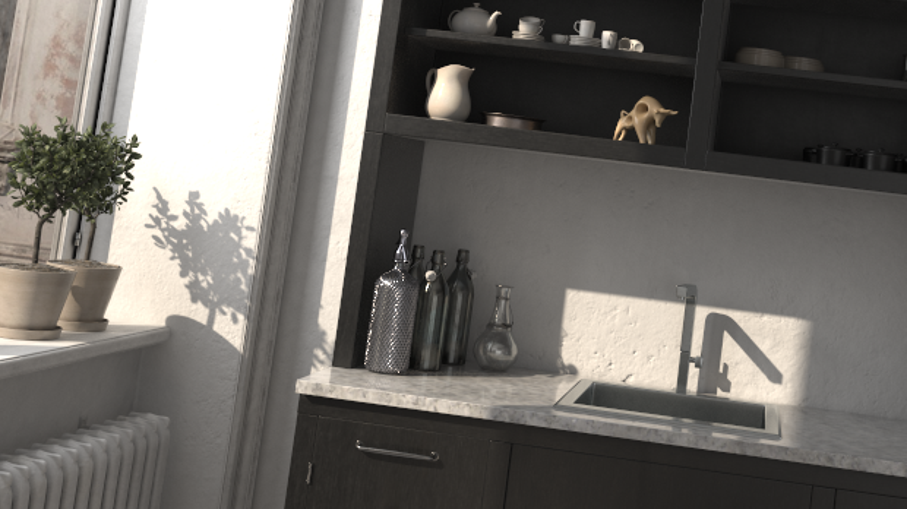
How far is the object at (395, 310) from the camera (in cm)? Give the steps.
Edges: (405, 229), (385, 373)
Real size ≈ 35.9 cm
Size in pixels = sqrt((405 - 385)^2 + (373 - 229)^2) = 145 px
Focal length ≈ 1300 px
Distance from the camera = focal length * real size / size in pixels = 1300 * 35.9 / 145 = 321.9 cm
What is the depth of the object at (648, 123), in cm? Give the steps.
Edges: (651, 96), (616, 141)
Real size ≈ 14.4 cm
Size in pixels = sqrt((651 - 616)^2 + (141 - 96)^2) = 57 px
Distance from the camera = focal length * real size / size in pixels = 1300 * 14.4 / 57 = 328.4 cm
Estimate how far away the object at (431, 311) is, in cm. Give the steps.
Edges: (439, 249), (423, 372)
Real size ≈ 31.5 cm
Size in pixels = sqrt((439 - 423)^2 + (372 - 249)^2) = 124 px
Distance from the camera = focal length * real size / size in pixels = 1300 * 31.5 / 124 = 330.2 cm
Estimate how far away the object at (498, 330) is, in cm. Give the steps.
Edges: (498, 285), (497, 371)
Real size ≈ 23.0 cm
Size in pixels = sqrt((498 - 497)^2 + (371 - 285)^2) = 86 px
Distance from the camera = focal length * real size / size in pixels = 1300 * 23.0 / 86 = 347.7 cm
